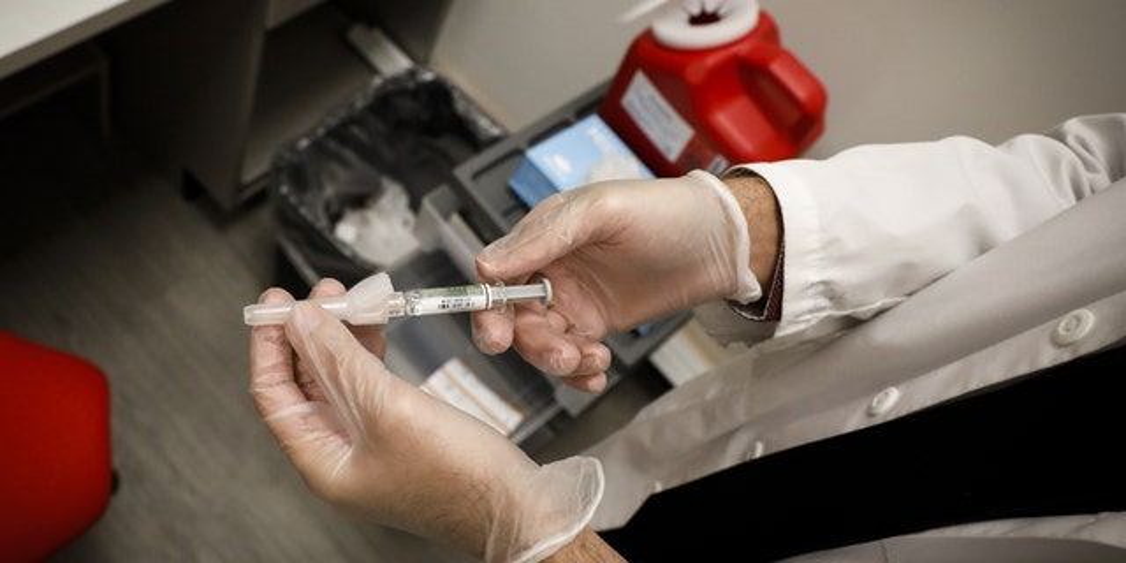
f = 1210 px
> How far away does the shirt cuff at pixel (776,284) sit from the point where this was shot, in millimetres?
~661 millimetres
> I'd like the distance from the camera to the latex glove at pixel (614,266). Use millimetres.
~698 millimetres
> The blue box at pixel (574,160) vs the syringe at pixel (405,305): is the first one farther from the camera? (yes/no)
Yes
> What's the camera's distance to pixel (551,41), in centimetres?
~116.6 centimetres
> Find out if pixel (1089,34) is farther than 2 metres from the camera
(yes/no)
No
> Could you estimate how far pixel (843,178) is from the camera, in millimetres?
~653 millimetres
